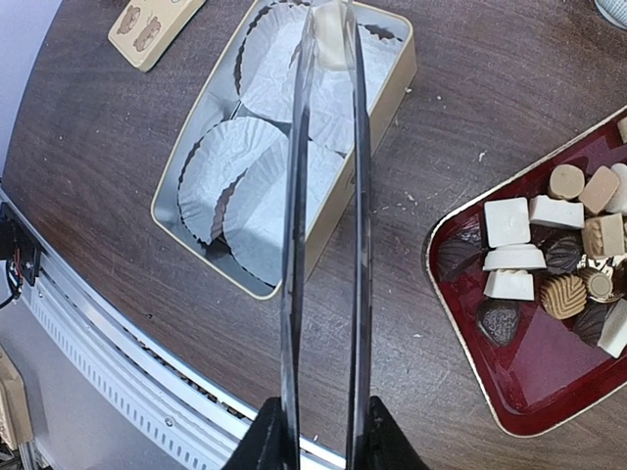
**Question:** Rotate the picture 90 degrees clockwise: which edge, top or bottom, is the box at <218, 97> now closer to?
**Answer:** top

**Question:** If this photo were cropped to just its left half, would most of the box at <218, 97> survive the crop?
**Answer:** yes

